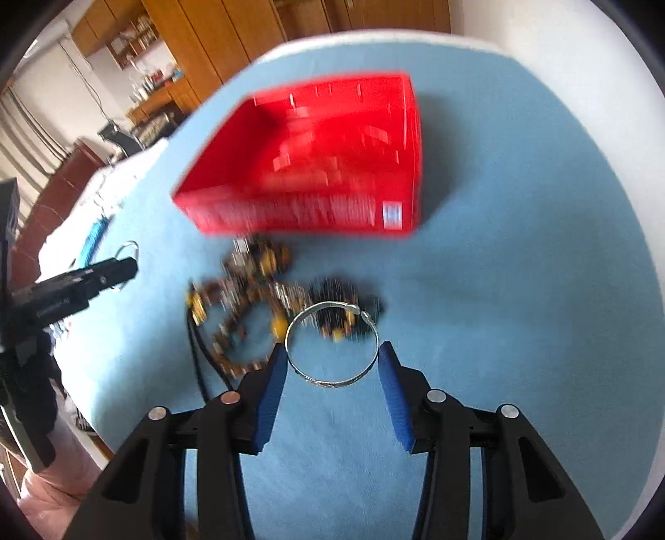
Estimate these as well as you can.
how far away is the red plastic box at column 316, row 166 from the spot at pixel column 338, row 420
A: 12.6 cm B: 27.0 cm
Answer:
B
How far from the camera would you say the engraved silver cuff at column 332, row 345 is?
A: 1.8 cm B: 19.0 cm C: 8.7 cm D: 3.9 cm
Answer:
B
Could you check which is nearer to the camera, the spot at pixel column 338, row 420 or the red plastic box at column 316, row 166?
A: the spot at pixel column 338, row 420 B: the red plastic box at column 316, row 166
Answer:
A
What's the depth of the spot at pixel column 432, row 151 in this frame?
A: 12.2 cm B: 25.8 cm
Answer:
B
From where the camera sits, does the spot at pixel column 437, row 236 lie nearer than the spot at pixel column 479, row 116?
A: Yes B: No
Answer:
A
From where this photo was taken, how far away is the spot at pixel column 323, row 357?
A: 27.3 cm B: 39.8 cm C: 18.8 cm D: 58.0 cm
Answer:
C
